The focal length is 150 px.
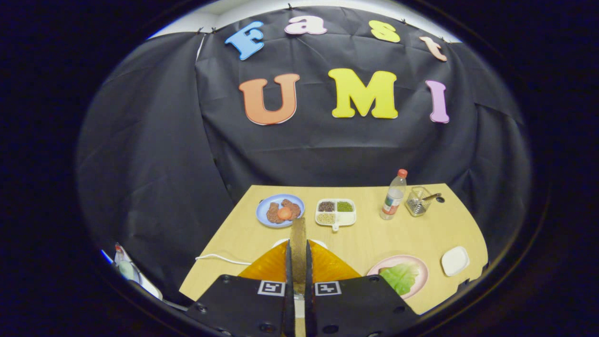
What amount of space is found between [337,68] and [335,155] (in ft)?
1.77

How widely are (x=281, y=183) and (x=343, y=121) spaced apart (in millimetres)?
528

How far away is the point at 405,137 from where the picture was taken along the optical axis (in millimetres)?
685

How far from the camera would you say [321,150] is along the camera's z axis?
2.614 feet

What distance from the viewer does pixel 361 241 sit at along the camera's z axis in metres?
0.42

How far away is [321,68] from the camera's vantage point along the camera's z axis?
2.003ft

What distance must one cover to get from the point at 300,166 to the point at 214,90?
72.8cm

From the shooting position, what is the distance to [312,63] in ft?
1.97

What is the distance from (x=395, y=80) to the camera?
554 mm

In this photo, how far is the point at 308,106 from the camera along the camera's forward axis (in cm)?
71.4

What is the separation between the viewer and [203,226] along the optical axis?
731mm

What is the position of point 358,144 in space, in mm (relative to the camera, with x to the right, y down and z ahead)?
(307, -147, 757)

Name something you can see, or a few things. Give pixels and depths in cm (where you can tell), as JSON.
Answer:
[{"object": "divided white tray", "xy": [347, 218], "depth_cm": 51.9}, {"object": "wooden table", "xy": [377, 237], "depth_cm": 42.3}, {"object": "plastic bottle", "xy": [393, 196], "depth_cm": 44.6}, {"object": "leafy greens", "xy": [400, 277]}, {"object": "pink plate", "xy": [421, 266]}]

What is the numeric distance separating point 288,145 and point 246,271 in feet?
2.51

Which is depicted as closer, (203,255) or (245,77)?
(203,255)

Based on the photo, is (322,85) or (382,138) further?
(382,138)

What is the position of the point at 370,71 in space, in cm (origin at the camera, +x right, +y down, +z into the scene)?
(35.2, -57.7, 56.4)

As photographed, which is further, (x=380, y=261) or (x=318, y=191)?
(x=318, y=191)
